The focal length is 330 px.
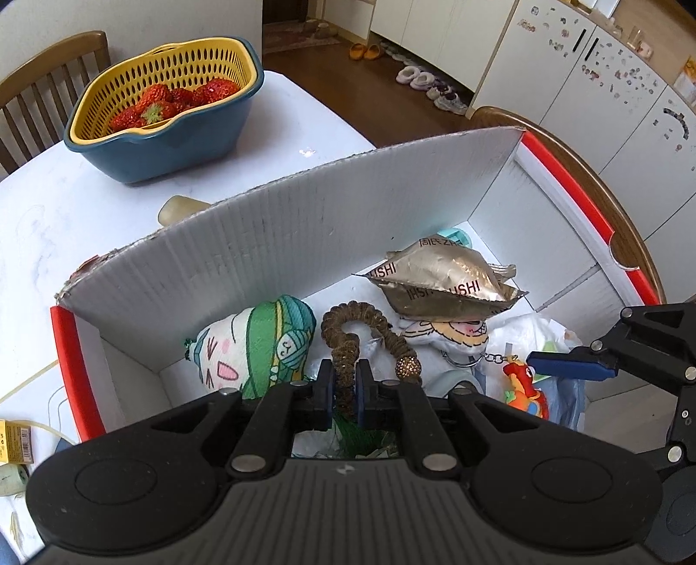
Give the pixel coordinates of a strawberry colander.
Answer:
(169, 95)

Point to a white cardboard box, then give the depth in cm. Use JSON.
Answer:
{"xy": [304, 226], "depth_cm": 15.3}

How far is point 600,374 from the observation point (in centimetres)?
12.9

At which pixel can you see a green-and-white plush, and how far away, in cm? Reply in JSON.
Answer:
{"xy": [256, 343], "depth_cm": 15.3}

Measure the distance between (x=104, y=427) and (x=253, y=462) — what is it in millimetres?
67

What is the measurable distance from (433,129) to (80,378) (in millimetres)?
1854

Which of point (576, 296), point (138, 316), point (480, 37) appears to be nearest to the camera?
point (138, 316)

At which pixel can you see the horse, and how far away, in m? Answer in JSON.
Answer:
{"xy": [522, 387], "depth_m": 0.162}

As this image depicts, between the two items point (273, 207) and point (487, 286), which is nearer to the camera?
point (273, 207)

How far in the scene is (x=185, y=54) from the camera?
0.25 m

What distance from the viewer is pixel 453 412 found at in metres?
0.09

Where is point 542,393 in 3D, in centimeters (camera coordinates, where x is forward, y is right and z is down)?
(15.9, 11.7, 6.2)

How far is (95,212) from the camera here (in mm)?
226

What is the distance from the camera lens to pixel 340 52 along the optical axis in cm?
193.4

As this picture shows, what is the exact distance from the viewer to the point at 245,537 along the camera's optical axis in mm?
39

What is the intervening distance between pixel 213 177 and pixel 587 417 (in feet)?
1.25

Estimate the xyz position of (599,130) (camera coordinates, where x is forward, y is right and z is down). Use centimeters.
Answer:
(103.5, 119.6, -74.9)

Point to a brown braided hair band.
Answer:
(348, 330)

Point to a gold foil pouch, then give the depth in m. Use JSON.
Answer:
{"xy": [443, 278], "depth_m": 0.171}

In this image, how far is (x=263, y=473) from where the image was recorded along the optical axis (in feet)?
0.18

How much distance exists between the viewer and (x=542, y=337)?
0.17 meters

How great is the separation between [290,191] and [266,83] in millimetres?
309

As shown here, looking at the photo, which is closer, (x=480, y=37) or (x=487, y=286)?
(x=487, y=286)
